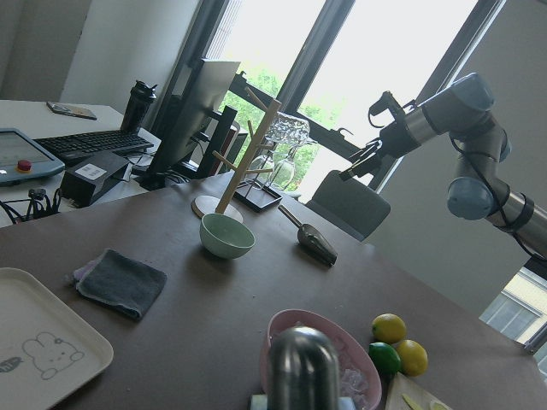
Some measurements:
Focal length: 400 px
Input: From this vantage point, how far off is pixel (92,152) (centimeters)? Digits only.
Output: 120.8
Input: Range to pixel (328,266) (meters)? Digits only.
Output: 1.139
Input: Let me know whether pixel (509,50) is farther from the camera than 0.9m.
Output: yes
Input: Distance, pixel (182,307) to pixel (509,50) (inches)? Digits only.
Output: 87.6
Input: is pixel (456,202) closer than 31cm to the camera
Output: no
